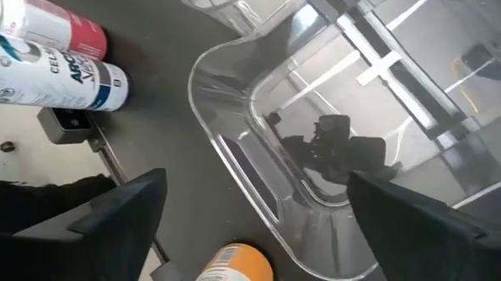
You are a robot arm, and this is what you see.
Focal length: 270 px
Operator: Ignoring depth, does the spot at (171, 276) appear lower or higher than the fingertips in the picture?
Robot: Lower
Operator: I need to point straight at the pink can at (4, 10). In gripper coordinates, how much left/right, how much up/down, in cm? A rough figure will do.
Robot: Left by 21 cm, then up by 7 cm
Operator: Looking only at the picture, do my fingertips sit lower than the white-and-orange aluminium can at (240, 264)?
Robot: No
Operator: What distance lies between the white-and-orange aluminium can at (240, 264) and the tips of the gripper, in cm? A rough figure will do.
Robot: About 16 cm
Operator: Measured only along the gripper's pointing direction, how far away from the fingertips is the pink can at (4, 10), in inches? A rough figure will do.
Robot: About 6 in
